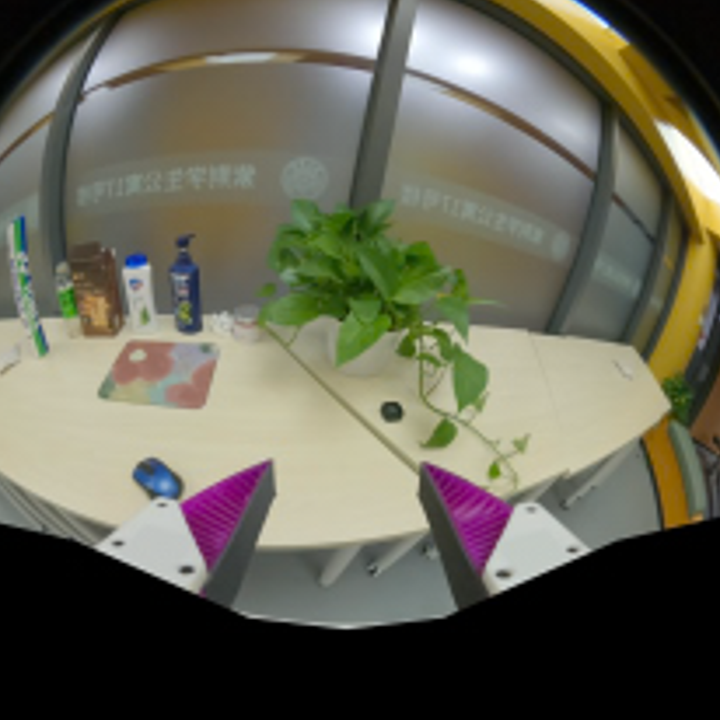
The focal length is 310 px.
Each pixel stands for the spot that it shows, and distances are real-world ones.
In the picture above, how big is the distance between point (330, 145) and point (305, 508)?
80.0 centimetres

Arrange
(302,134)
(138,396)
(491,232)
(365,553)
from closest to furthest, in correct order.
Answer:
1. (138,396)
2. (302,134)
3. (491,232)
4. (365,553)

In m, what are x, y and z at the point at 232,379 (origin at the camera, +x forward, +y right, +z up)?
(0.582, -0.257, -0.040)

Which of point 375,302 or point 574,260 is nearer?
point 375,302

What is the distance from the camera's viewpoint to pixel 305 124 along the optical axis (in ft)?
1.93

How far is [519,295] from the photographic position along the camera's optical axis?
3.539ft

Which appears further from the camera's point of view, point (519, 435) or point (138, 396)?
point (519, 435)

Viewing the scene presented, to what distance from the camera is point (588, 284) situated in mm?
1124

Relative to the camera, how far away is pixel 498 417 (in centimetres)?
64.2

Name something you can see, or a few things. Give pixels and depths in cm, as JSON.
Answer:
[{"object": "white bottle", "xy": [138, 291], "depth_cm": 56.4}, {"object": "flat book", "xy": [162, 372], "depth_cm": 54.3}, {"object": "mouse", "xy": [159, 480], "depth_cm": 33.1}, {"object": "blue bottle", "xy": [186, 288], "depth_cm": 59.7}, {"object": "leafy green plant", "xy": [375, 295], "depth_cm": 52.8}, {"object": "brownish packet", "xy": [92, 288], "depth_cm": 50.0}]

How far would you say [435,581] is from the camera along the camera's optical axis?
3.080 feet

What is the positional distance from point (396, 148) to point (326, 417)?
699mm

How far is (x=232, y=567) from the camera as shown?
3.15 inches

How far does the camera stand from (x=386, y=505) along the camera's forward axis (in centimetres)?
42.9

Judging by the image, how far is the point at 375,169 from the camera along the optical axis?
634mm

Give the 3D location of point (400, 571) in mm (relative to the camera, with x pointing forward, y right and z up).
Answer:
(968, 165, -820)

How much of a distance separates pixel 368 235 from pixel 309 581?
1.11m

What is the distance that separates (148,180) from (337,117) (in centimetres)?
53.1
